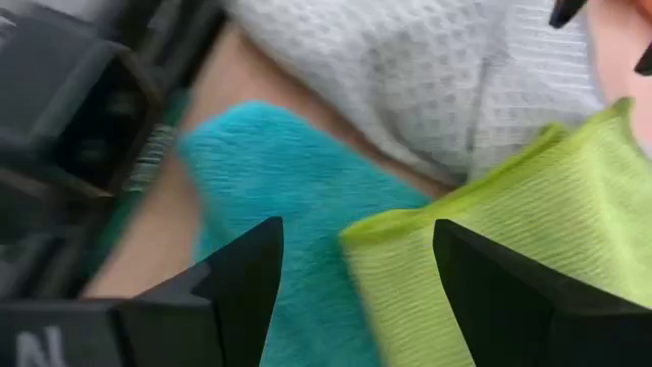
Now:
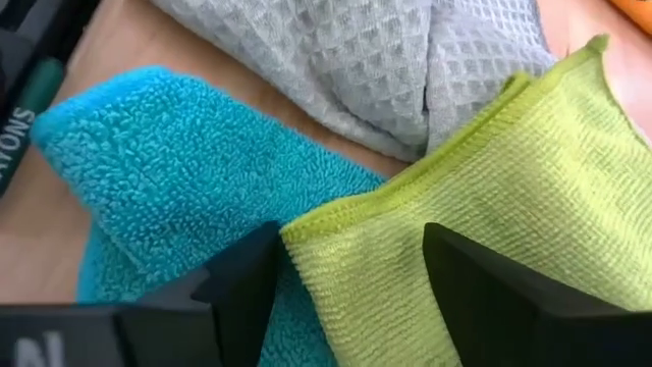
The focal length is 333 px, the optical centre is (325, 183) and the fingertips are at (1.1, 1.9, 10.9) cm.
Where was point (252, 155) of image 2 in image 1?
[323, 169]
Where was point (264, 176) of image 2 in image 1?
[330, 187]
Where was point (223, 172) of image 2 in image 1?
[300, 181]
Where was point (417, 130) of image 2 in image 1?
[461, 163]
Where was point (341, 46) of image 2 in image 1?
[404, 92]
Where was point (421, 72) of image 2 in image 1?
[468, 117]
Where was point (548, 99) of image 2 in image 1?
[576, 149]
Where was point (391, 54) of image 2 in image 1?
[445, 101]
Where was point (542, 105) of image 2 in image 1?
[570, 154]
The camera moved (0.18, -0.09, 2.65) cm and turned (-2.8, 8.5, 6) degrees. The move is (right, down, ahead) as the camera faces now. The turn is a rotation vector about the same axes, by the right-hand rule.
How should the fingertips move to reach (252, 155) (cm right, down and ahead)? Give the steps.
In image 1: (323, 169)
Lens distortion: small
Without the rotation = (323, 169) rotated by (2.8, -8.5, -6) degrees = (271, 155)
Disparity in x = 271 − 252 = 19 px
Pixels from centre = 271 − 325 = -54 px
Depth = (focal length × move right − pixels from centre × move ahead) / disparity = (333 × 0.18 − (-54) × 2.65) / 19 = (59.94 − (-143.1)) / 19 = 203.04 / 19 = 10.7 cm
Right of the camera = (x − centre x) × depth / focal length = (252 − 325) × 10.7 / 333 = -2.3 cm
Down from the camera = (y − centre y) × depth / focal length = (155 − 183) × 10.7 / 333 = -0.9 cm
Offset = (right, down, depth) − fingertips = (-2.3, -0.9, 10.7) − (1.1, 1.9, 10.9) = (-3.4, -2.8, -0.2) cm
Between the fingers? no
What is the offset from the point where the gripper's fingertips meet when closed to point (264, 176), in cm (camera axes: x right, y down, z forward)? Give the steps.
In image 1: (330, 187)
Lens distortion: small
Without the rotation = (330, 187) rotated by (2.8, -8.5, -6) degrees = (280, 173)
Disparity in x = 280 − 264 = 16 px
Pixels from centre = 280 − 325 = -45 px
Depth = (focal length × move right − pixels from centre × move ahead) / disparity = (333 × 0.18 − (-45) × 2.65) / 16 = (59.94 − (-119.25)) / 16 = 179.19 / 16 = 11.2 cm
Right of the camera = (x − centre x) × depth / focal length = (264 − 325) × 11.2 / 333 = -2.1 cm
Down from the camera = (y − centre y) × depth / focal length = (176 − 183) × 11.2 / 333 = -0.2 cm
Offset = (right, down, depth) − fingertips = (-2.1, -0.2, 11.2) − (1.1, 1.9, 10.9) = (-3.2, -2.1, 0.3) cm
Between the fingers? no
